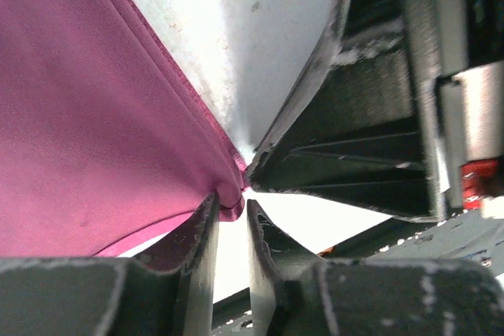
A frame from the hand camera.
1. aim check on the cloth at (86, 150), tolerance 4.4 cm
no
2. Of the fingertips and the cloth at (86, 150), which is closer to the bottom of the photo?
the fingertips
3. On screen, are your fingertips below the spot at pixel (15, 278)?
no
